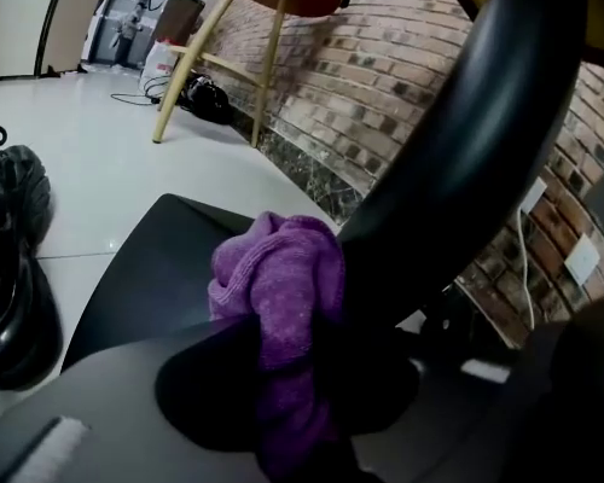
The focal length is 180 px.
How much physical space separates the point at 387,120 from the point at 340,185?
24.9cm

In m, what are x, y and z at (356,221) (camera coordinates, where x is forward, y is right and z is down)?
(0.107, 0.033, -0.012)

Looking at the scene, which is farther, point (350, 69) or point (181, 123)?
point (181, 123)

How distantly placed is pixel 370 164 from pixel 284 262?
0.527 meters

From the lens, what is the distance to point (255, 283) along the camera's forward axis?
96mm

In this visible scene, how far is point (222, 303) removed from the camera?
3.86 inches

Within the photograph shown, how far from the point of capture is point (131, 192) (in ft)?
0.751

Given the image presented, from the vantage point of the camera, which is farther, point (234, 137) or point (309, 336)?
point (234, 137)

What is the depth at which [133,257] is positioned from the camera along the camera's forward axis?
0.457 ft

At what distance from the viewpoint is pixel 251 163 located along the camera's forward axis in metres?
0.625

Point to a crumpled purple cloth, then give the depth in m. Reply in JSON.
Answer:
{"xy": [276, 285], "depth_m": 0.093}

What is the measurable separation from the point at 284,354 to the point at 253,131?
3.022ft

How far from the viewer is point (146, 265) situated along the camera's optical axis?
14.1 centimetres

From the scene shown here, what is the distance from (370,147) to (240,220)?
45.4 cm

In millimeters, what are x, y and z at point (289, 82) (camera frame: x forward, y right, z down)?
(663, -48, -731)

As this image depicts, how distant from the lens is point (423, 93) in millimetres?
367

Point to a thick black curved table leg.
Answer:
[475, 140]

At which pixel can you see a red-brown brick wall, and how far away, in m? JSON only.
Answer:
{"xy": [390, 80], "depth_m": 0.413}

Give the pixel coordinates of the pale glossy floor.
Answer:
(114, 152)

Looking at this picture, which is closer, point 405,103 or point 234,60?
point 405,103

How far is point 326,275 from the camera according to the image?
0.350 feet
